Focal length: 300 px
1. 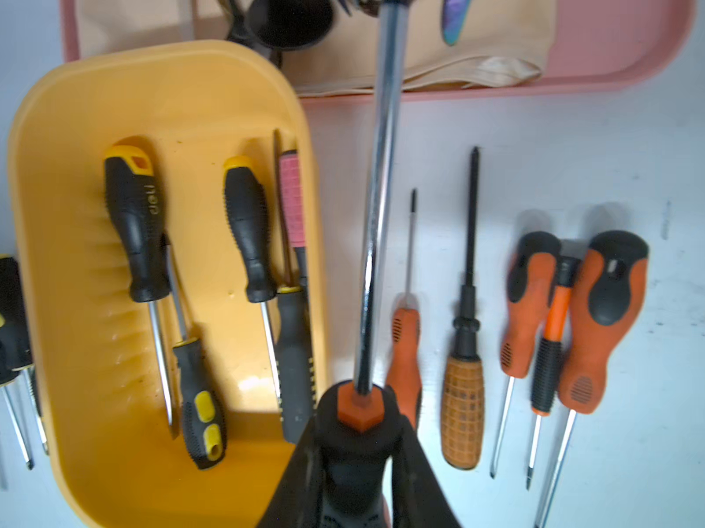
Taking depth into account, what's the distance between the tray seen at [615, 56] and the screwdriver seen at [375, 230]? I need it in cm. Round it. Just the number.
21
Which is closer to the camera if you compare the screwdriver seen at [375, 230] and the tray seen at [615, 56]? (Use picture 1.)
screwdriver
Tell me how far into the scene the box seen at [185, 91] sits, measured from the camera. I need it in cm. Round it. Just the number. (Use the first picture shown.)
17
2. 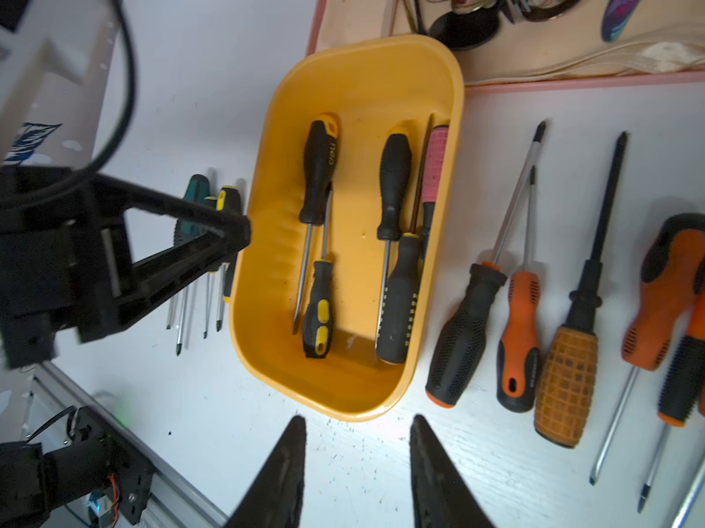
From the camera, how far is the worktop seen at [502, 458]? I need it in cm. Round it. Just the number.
21
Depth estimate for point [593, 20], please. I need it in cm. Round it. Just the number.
20
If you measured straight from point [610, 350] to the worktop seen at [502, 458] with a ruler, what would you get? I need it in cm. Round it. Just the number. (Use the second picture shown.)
10
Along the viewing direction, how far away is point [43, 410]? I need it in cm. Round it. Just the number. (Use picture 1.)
17
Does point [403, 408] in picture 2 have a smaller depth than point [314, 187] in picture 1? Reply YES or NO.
NO
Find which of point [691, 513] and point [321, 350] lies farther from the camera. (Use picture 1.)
point [691, 513]
